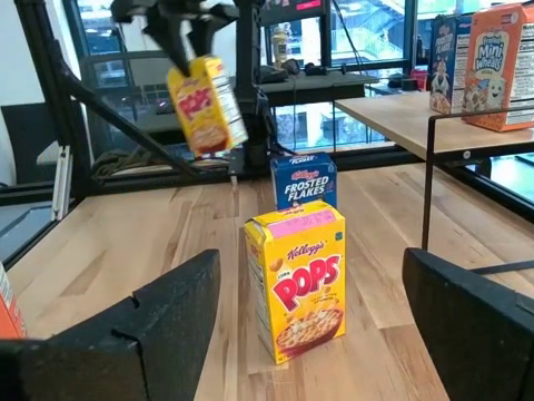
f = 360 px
Q1. Looking at the picture, is the blue cereal box at 303,173 down or up from the yellow cereal box at 295,235? Just say which. Return JSON.
A1. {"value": "up"}

Q2. quick depth q: does the yellow cereal box at 295,235 need to go farther from the cam or closer to the cam to get to the blue cereal box at 303,173? Return JSON.
A2. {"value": "farther"}

